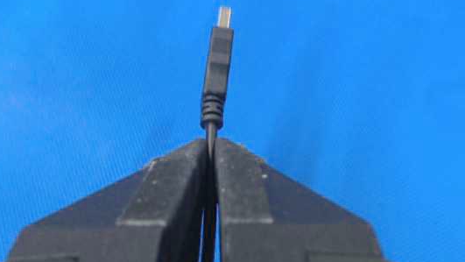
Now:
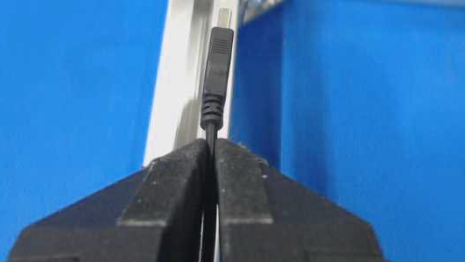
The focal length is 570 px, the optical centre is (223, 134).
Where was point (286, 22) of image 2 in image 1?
out of view
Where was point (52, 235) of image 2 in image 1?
on the gripper
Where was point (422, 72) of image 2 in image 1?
out of view
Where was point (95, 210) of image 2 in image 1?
on the gripper
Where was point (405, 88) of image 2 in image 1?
out of view
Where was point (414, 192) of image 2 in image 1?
out of view
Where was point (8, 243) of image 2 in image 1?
[412, 226]
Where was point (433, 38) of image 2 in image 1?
out of view
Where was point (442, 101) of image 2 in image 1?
out of view
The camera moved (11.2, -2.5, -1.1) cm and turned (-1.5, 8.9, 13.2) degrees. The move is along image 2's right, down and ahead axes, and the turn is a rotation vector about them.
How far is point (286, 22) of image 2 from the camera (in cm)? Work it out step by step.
Match in image 1: out of view, so can't triangulate
Depth by eye ≈ 24.6 cm
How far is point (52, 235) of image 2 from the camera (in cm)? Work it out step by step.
Match in image 1: it moves with the camera, so can't triangulate
Depth by eye ≈ 7.9 cm
